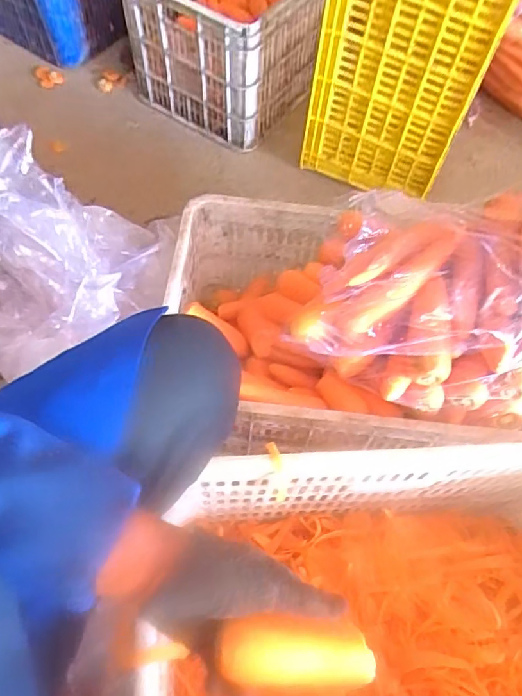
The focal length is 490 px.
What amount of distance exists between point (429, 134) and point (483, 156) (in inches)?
13.48

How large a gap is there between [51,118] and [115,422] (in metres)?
1.234

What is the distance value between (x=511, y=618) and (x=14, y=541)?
2.459ft

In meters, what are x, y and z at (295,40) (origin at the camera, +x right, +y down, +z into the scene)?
(0.071, -0.623, 1.203)

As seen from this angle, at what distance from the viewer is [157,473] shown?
16.51 inches

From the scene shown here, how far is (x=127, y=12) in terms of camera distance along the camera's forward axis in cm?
123.7

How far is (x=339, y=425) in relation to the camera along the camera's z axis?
2.052ft

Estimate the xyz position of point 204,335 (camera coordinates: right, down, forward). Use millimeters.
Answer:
(-54, -2, 472)

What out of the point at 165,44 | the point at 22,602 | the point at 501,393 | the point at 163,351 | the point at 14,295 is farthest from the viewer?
the point at 165,44

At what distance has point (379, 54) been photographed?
1030 mm

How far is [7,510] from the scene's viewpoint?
291mm

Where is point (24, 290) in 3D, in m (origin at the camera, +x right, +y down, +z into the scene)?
(-0.378, -0.074, 0.814)

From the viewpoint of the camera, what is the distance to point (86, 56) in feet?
4.648

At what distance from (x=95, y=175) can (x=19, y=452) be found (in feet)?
3.944

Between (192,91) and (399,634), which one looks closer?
(399,634)

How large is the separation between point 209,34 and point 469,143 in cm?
66.7

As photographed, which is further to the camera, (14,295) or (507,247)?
(14,295)

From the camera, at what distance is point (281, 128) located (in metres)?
1.367

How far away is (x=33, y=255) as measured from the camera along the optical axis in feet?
2.551

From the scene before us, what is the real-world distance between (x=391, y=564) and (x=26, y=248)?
0.714 m

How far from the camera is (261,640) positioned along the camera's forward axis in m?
0.294

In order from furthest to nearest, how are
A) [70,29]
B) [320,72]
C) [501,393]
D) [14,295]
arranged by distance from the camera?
[70,29] > [320,72] > [14,295] > [501,393]

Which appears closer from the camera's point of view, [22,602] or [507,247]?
[22,602]
